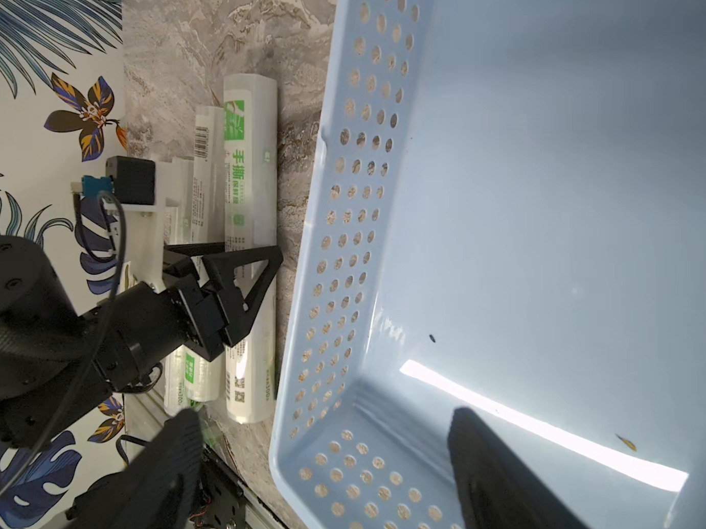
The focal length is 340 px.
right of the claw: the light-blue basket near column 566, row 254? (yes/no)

yes

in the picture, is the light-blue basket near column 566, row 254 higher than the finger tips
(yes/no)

yes

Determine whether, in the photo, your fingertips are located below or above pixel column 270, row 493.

above

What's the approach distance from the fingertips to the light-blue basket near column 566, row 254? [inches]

3.9

